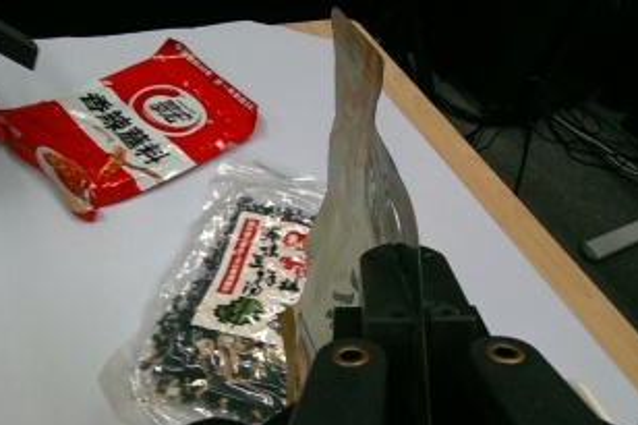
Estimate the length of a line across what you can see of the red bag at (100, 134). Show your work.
Physical size ≈ 20.5 cm
Endpoints: (37, 168), (215, 75)
Size in pixels = sqrt((215 - 37)^2 + (168 - 75)^2) = 201 px
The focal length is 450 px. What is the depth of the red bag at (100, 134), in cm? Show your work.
Depth = focal length * physical size / size in pixels = 450 * 20.5 / 201 = 45.9 cm
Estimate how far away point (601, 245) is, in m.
1.468
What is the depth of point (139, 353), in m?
0.322
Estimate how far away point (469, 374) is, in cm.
6.9
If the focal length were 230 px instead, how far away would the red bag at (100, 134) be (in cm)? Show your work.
Depth = focal length * physical size / size in pixels = 230 * 20.5 / 201 = 23.5 cm
